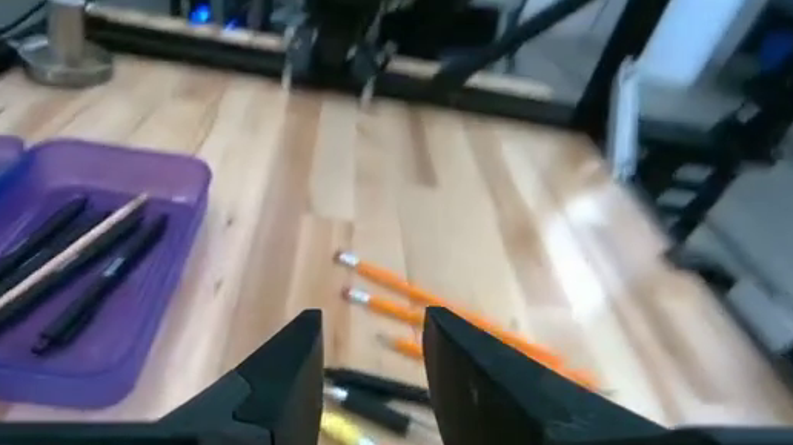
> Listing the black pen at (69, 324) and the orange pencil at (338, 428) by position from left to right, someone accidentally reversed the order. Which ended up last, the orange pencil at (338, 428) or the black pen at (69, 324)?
the black pen
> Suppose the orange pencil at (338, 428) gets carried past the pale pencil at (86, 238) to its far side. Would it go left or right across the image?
left
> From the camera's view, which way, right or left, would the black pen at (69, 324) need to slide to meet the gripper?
right
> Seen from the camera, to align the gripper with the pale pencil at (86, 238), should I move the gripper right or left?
left
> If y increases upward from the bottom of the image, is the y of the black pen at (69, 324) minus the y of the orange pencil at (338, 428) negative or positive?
positive
